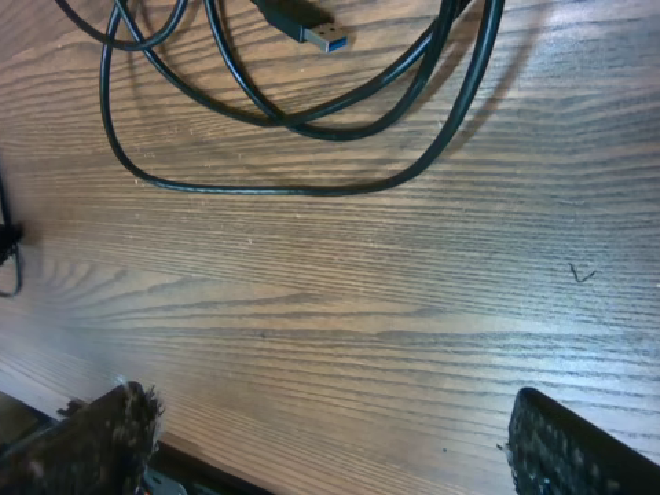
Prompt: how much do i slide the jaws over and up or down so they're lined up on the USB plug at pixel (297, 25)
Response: Left 0.7in, up 3.1in

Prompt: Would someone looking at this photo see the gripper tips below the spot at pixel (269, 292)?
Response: Yes

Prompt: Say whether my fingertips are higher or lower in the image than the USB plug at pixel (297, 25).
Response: Lower

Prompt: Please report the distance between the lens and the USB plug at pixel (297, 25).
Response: Around 7.1in

